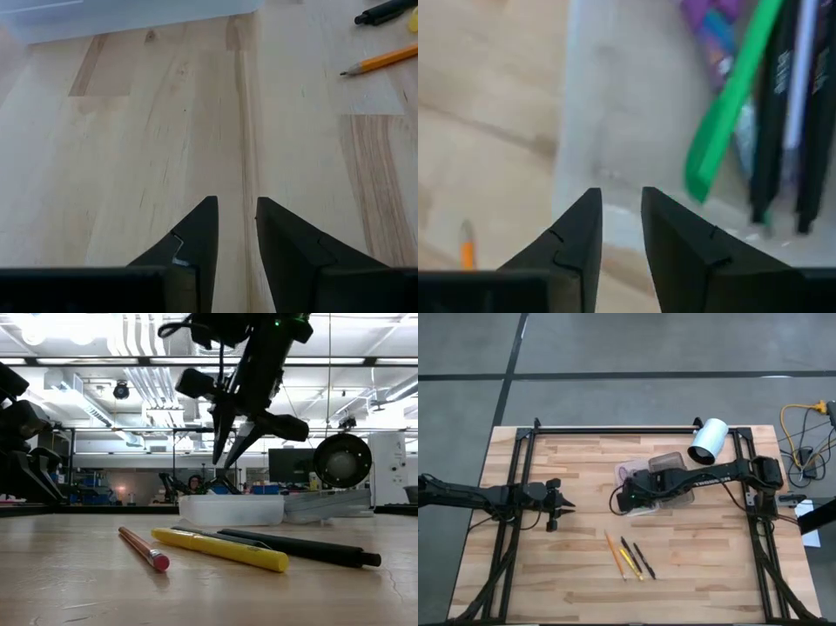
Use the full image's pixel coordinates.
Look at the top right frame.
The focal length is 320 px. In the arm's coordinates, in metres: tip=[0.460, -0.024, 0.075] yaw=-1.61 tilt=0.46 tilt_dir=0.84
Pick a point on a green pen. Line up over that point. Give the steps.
Green pen: pixel (733, 91)
Going straight down, the gripper lands at: (665, 173)
Gap right in the image ≈ 0.034 m
Gap up in the image ≈ 0.043 m
Image right, in the arm's axes = (cos(yaw), sin(yaw)) = (cos(-1.61), sin(-1.61)) = (-0.039, -0.999)
Image up, in the arm's axes = (-sin(yaw), cos(yaw)) = (0.999, -0.039)
Move = gap right × image right + gap up × image up = 0.034 × (-0.039, -0.999) + 0.043 × (0.999, -0.039) = (0.042, -0.036) m
Target = tip + move = (0.460, -0.024) + (0.042, -0.036) = (0.502, -0.060) m
Length of the move = √(0.042² + (-0.036)²) = 0.055 m
Already lined up (within 0.02 m)? 0.055 ≥ 0.02, so no
